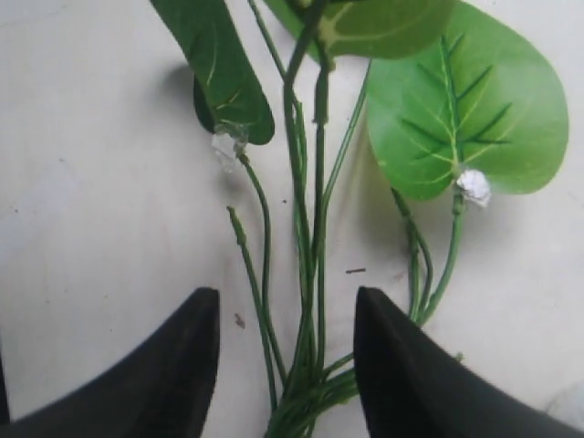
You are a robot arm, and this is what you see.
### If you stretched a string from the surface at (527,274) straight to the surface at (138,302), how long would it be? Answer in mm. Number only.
202

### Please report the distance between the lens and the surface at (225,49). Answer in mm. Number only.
194

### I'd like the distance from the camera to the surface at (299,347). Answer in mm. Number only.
227

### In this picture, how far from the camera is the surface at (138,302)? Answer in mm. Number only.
245

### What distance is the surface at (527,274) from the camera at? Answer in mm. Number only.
224

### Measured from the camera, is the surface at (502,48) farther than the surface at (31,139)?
no

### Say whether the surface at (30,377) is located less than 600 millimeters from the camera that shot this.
yes

